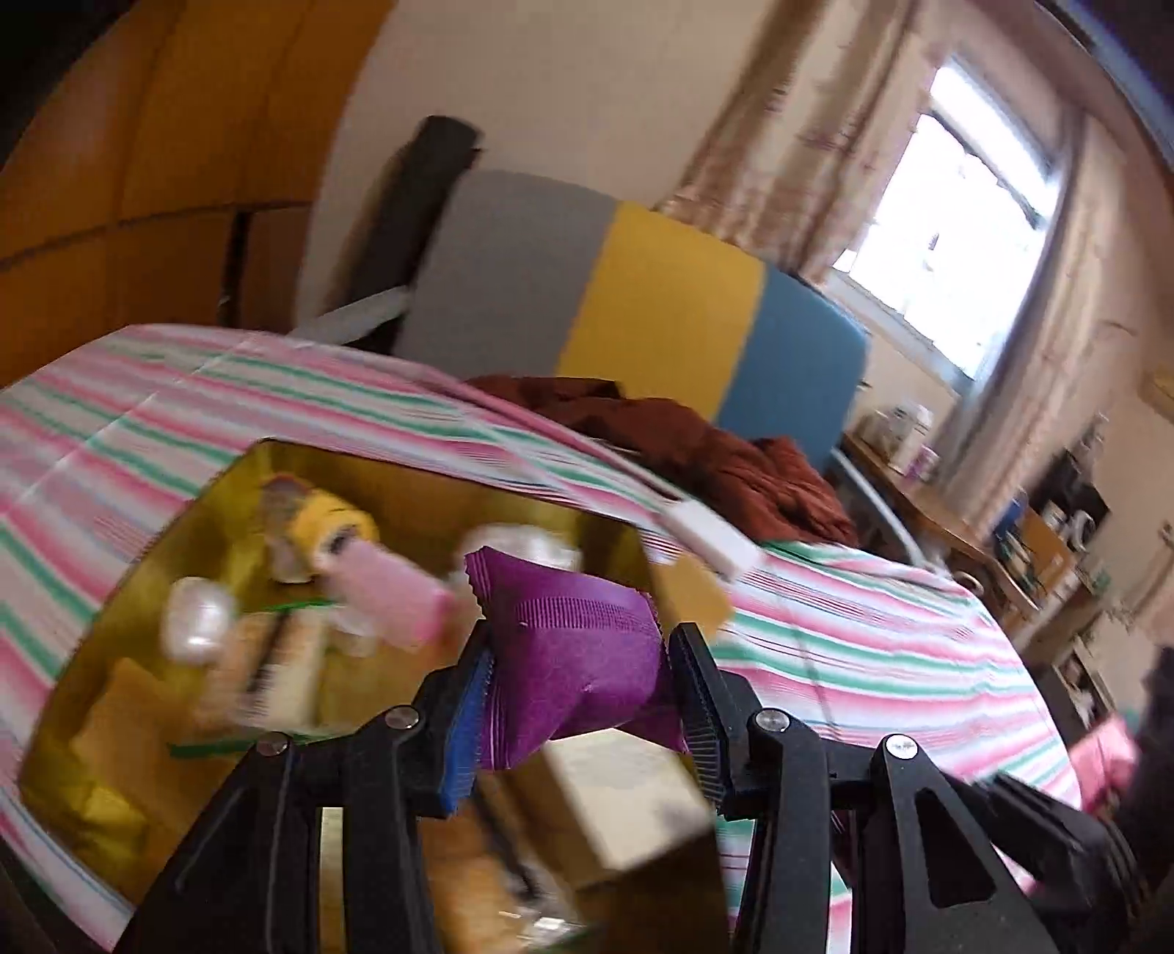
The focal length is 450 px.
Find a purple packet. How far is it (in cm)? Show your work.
Location: (578, 645)
Opposite edges: (493, 660), (663, 646)
Apparent size = sqrt((663 - 493)^2 + (660 - 646)^2) = 171 px
Physical size: about 4.1 cm
Distance from the camera = focal length * physical size / apparent size = 450 * 4.1 / 171 = 10.8 cm
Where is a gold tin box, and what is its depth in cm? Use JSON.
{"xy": [428, 504], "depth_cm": 29.0}
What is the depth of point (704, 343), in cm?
95.5
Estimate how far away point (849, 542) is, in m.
0.564
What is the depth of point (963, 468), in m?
1.317
